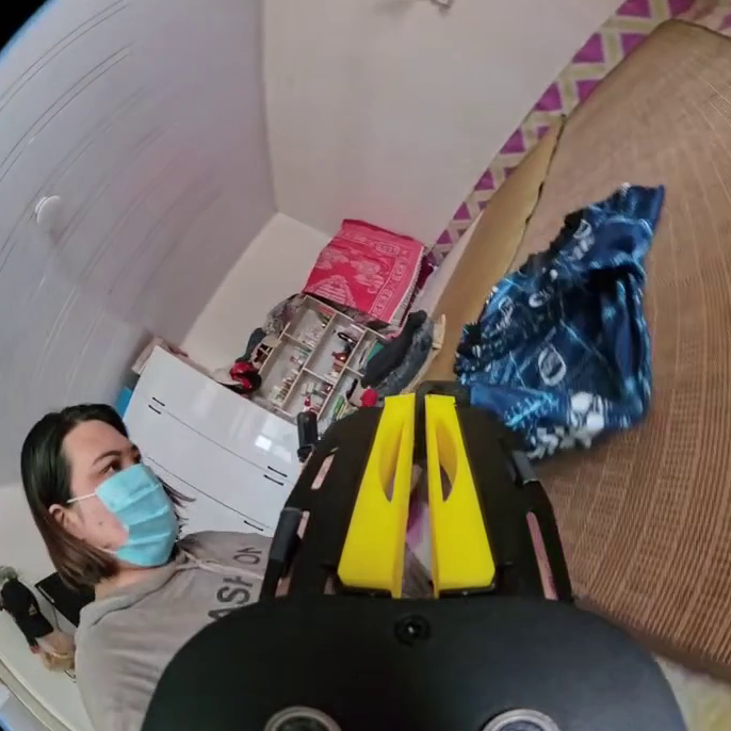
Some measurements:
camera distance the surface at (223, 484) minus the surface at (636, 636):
2.53 m
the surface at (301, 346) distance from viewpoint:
3.40 m
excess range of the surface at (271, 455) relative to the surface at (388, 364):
1.34 m
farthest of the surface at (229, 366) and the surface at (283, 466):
the surface at (229, 366)
